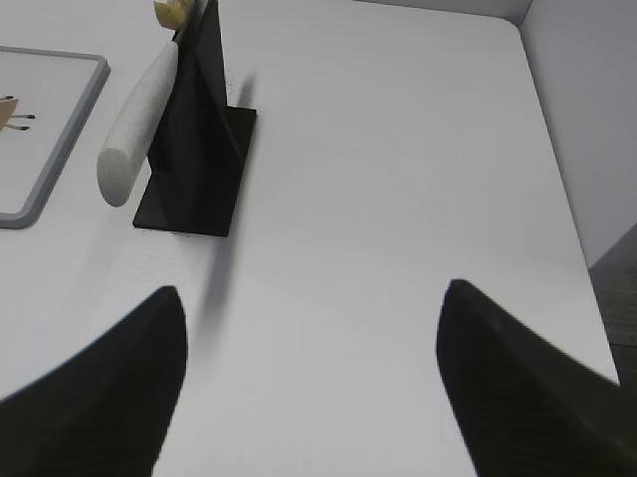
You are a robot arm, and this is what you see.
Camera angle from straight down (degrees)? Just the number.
34
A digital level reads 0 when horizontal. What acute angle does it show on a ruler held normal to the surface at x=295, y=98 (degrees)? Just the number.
90
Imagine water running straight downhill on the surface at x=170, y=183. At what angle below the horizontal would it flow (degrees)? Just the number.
88
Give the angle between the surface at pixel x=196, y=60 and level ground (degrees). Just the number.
80
